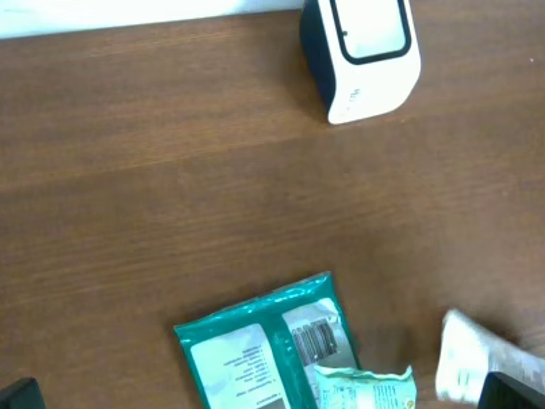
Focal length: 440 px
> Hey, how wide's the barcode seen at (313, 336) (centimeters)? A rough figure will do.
3 cm
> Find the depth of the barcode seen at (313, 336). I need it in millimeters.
367 mm
